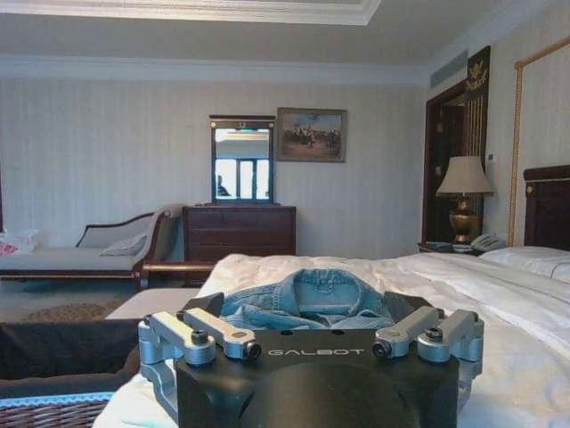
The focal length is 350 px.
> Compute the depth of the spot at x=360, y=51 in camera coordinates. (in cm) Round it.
364 cm.
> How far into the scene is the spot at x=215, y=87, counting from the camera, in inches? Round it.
155 in.
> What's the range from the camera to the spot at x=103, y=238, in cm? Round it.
385 cm.
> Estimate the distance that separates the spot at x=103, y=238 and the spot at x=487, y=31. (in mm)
4229 mm.
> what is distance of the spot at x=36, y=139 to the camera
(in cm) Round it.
385 cm.
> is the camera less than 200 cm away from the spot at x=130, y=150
Nope.
